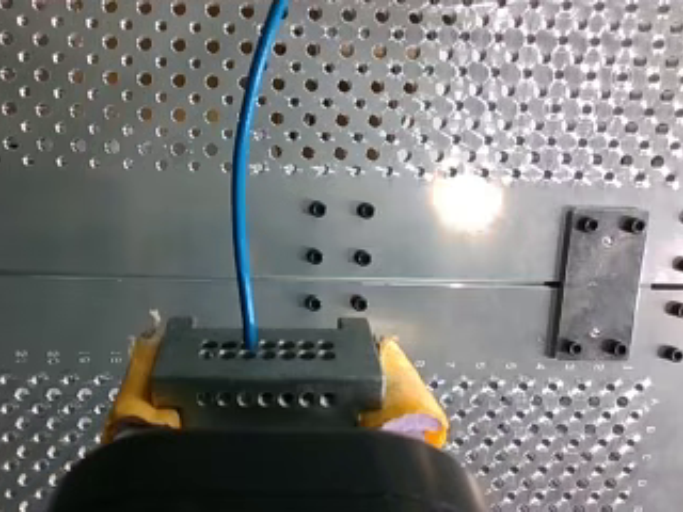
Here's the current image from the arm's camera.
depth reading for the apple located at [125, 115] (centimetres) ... Apple not found
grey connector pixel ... [267, 370]
